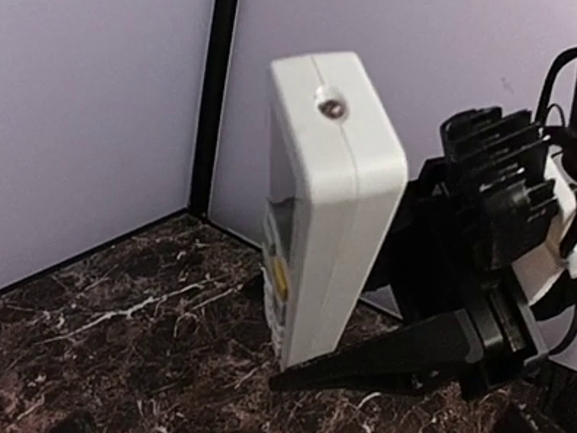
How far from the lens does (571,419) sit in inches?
18.60

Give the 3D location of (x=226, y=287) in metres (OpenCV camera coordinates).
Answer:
(-0.097, 0.113, 0.782)

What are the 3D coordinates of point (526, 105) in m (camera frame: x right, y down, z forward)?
(0.336, -0.151, 0.637)

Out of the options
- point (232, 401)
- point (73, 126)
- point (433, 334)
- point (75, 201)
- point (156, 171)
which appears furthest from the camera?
point (156, 171)

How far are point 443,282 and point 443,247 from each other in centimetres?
1.5

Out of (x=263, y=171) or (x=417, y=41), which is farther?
(x=263, y=171)

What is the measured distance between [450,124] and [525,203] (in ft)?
0.104

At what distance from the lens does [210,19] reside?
2.799 feet

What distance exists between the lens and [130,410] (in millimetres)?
537

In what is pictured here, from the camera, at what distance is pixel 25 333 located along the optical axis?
598 mm

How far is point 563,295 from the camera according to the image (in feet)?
0.671

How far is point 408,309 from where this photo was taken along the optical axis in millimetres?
229

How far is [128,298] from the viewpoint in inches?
28.00

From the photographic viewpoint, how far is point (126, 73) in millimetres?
742

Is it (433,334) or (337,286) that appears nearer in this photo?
(337,286)

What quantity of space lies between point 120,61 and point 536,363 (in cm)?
71.9

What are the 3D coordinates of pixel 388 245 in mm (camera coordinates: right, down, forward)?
(46, 14, 230)

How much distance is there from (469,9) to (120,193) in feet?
2.103

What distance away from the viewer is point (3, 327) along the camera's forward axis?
0.592 metres

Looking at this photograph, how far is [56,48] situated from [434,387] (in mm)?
645

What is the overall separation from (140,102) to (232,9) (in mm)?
241

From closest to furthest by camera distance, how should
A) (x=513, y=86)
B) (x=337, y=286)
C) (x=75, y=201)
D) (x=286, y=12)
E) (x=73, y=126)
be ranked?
1. (x=337, y=286)
2. (x=513, y=86)
3. (x=73, y=126)
4. (x=75, y=201)
5. (x=286, y=12)

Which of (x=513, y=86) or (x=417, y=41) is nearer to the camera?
(x=513, y=86)
